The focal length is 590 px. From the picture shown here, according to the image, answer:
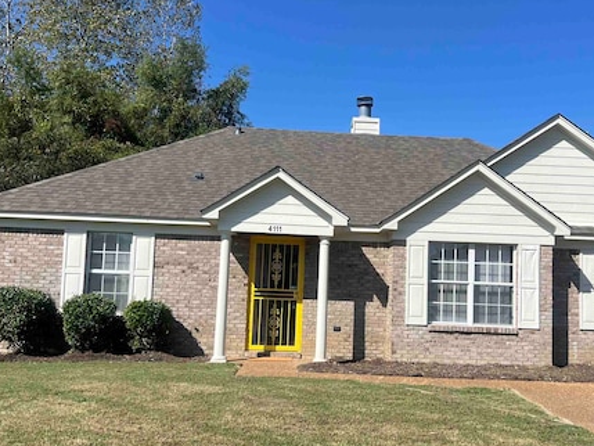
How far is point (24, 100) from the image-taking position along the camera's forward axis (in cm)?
2810

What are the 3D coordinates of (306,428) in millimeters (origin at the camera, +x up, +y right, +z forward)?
(-2330, 112, 6562)

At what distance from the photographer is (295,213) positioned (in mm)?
12037

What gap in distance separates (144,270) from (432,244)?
20.2 ft

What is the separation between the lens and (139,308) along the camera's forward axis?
11987mm

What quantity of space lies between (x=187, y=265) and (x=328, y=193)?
145 inches

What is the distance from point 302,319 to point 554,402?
18.4 feet

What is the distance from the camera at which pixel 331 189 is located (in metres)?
14.1

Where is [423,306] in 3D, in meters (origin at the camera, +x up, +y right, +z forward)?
(-1.74, 2.62, 11.95)

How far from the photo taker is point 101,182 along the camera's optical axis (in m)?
14.0

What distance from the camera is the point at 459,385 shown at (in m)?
9.82

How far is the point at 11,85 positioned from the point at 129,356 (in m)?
24.9

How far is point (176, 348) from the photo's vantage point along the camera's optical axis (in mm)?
12600

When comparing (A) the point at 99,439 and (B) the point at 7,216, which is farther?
(B) the point at 7,216

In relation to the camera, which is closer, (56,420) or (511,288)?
(56,420)

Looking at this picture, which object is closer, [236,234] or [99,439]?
[99,439]

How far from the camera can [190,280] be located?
12.7 meters

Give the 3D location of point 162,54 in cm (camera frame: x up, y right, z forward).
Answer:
(965, -767, 3468)

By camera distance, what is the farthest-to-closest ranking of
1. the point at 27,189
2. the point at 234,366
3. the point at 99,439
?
1. the point at 27,189
2. the point at 234,366
3. the point at 99,439

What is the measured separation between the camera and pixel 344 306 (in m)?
12.5

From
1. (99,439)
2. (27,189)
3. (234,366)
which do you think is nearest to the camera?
(99,439)

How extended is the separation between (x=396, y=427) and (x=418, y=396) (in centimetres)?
201

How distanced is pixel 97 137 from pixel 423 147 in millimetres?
16871
